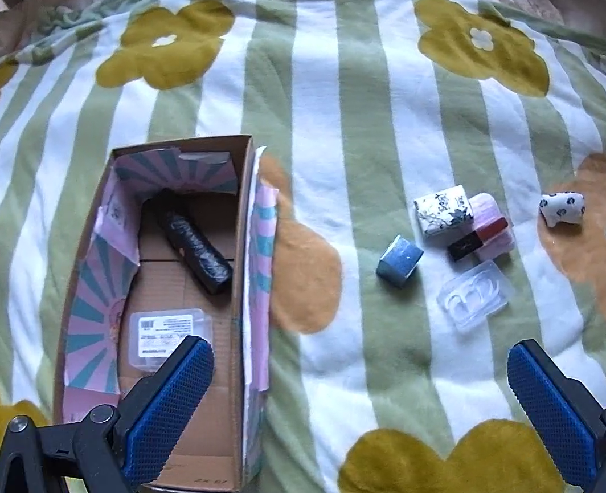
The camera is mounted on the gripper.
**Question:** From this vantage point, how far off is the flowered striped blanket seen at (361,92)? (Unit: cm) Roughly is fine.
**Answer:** It's 47 cm away.

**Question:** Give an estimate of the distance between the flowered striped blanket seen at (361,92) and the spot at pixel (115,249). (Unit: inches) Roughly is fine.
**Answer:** Close to 15 in.

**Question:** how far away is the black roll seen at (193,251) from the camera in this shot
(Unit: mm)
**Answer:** It's about 393 mm away.

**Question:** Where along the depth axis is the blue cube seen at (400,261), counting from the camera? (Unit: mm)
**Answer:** It's about 373 mm away.

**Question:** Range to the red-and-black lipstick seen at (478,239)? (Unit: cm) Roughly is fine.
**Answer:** Estimated at 38 cm.

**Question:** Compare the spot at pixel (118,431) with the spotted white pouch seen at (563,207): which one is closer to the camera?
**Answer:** The spot at pixel (118,431) is in front.

